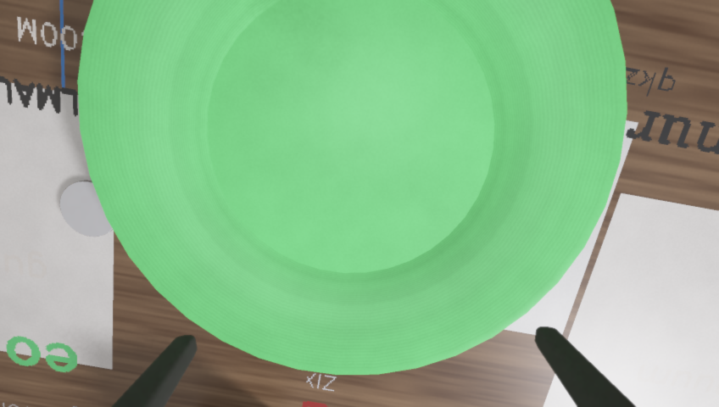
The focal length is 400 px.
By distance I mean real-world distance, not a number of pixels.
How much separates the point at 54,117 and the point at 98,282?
0.240ft

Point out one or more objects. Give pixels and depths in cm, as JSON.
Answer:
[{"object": "plate", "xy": [353, 164], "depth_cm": 15.8}, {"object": "coin", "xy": [84, 209], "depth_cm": 16.8}]

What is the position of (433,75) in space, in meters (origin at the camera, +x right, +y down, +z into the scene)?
(0.028, -0.048, 0.148)

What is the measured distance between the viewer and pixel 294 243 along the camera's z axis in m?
0.168

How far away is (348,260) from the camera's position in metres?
0.169

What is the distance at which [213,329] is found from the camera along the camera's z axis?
167mm

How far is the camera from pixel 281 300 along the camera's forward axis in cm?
16.8

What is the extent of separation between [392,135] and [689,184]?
0.400 feet

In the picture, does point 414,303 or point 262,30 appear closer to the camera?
point 262,30

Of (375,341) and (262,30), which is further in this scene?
(375,341)

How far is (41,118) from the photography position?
161mm

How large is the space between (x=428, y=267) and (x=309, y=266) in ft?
0.166

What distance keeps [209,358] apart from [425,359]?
0.101m

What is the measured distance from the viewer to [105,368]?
0.192 metres

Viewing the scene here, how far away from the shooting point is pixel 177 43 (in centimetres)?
14.2

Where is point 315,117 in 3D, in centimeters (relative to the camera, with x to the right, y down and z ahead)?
(-1.7, -3.3, 15.4)

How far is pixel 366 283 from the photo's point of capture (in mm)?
170
